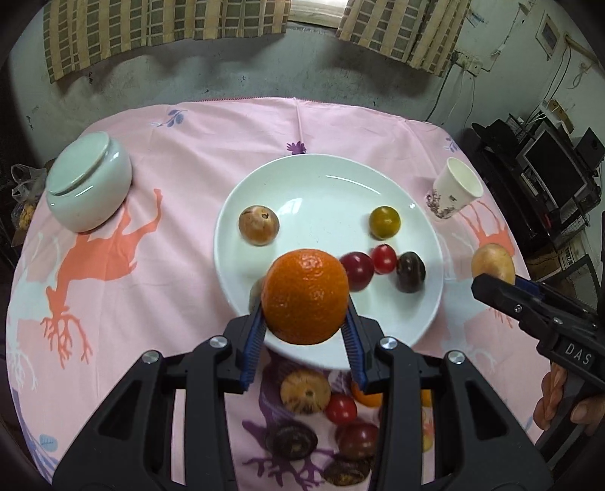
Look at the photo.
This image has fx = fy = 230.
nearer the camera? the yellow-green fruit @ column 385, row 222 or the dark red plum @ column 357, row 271 dark red plum
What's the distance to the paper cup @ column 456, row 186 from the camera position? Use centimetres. 25.2
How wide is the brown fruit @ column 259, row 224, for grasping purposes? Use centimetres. 4.1
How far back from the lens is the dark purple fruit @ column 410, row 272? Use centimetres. 22.4
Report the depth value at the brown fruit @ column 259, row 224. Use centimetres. 22.0
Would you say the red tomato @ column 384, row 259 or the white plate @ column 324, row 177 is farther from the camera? white plate
